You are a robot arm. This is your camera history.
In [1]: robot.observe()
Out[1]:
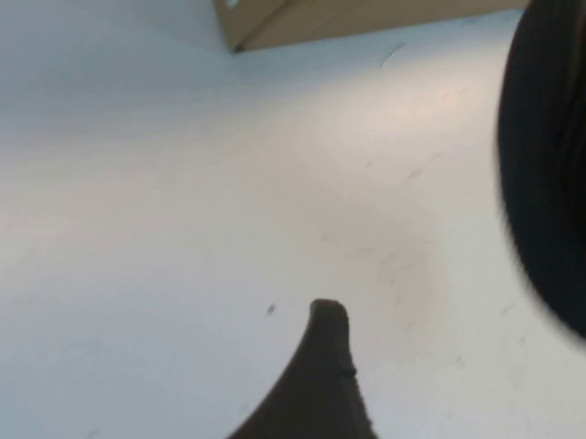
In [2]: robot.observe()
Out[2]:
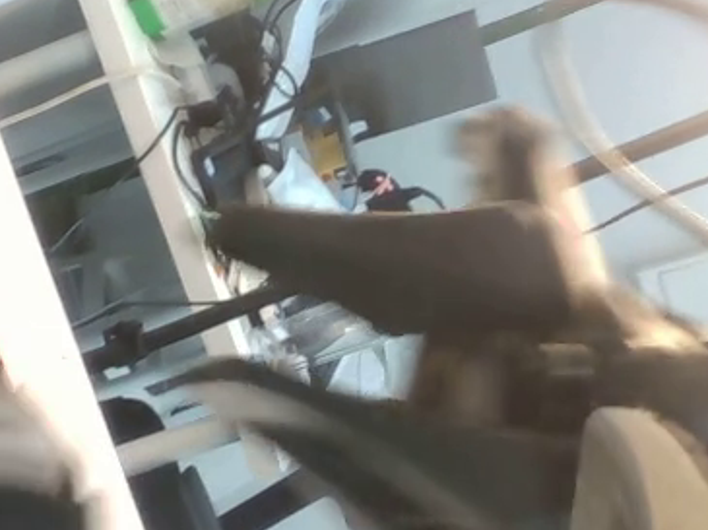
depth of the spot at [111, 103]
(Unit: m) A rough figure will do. approximately 1.34 m
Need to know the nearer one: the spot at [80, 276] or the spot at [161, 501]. the spot at [161, 501]
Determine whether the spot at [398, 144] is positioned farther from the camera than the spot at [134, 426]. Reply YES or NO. YES
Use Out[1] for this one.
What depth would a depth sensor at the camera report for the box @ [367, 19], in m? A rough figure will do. approximately 0.29 m
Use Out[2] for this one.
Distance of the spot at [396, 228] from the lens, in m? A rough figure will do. approximately 0.22 m
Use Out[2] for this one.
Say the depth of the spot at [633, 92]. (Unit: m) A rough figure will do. approximately 2.33 m
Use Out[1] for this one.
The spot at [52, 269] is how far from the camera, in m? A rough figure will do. approximately 0.23 m
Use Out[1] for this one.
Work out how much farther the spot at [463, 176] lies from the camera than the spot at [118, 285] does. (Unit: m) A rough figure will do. approximately 0.10 m
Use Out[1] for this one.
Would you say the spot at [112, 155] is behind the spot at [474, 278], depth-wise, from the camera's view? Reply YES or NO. NO
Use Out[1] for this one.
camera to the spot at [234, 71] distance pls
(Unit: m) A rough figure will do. approximately 0.28 m
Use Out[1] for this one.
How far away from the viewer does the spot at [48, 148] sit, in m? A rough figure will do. approximately 0.23 m
